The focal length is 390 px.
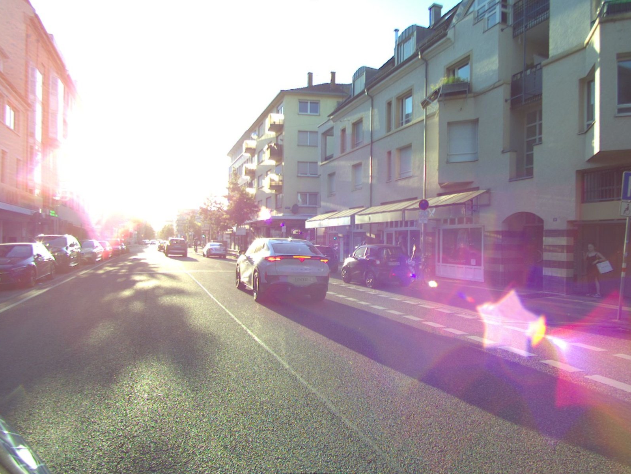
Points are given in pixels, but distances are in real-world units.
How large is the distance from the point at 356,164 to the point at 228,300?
17.1 meters

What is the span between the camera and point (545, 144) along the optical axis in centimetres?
1299

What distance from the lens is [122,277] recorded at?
1684cm

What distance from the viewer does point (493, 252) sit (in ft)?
48.9

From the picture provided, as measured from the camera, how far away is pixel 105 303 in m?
9.59

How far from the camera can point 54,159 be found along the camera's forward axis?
3339cm

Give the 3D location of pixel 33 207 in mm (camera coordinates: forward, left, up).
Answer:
(23845, 17017, 1696)

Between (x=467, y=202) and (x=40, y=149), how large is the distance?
28553mm

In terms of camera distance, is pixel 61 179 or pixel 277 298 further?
pixel 61 179

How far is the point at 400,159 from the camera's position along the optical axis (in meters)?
21.1

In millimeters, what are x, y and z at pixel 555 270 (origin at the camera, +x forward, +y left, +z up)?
(12624, -7718, -1058)

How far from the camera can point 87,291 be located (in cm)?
1197

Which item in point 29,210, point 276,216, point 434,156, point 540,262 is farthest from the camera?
point 276,216

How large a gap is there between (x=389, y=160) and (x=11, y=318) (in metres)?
18.3

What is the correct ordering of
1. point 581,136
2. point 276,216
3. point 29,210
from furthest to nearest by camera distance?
point 276,216 > point 29,210 > point 581,136

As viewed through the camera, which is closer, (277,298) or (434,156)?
(277,298)

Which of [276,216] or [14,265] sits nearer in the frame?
[14,265]

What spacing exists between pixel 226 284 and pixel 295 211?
26.0m

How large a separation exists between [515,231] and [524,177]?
2147 millimetres

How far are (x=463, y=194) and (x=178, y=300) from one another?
11992 mm

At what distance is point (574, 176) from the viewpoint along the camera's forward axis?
1211 centimetres

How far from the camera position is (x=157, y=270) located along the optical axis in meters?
20.4

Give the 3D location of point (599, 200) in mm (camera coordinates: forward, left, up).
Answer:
(11604, -8409, 1053)
